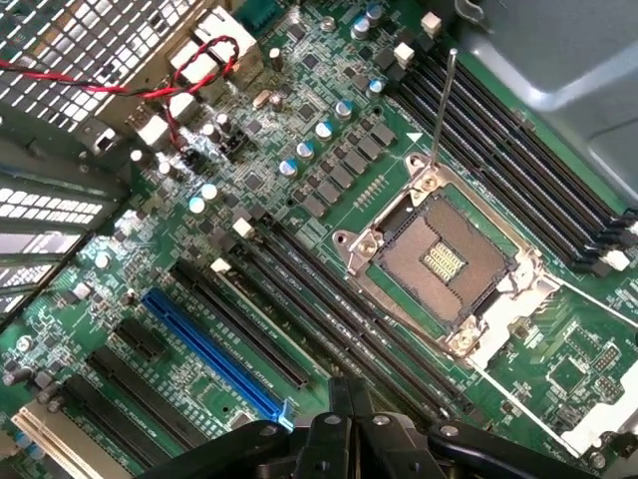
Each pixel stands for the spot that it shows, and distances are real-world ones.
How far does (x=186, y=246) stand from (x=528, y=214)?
179 mm

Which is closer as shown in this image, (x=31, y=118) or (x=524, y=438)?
(x=31, y=118)

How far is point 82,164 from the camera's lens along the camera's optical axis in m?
0.180

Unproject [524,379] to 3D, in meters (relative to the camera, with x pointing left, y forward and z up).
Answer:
(-0.111, 0.209, -0.073)

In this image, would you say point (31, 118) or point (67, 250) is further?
point (67, 250)

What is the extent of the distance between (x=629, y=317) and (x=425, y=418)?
0.124 meters

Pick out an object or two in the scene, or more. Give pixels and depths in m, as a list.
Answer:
- processor socket (444, 259): 0.207 m

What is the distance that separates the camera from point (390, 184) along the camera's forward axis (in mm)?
206

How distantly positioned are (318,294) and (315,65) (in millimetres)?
120

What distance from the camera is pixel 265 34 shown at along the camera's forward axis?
20.4 centimetres

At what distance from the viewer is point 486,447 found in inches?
3.57

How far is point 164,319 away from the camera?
0.637 ft

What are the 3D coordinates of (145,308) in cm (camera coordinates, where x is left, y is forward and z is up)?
(9.0, 20.4, -3.4)

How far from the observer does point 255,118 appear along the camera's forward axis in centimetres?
20.5

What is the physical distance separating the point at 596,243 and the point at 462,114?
9.7cm

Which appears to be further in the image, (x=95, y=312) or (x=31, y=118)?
(x=95, y=312)

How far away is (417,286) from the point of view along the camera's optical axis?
0.205 m

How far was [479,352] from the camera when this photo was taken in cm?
19.7
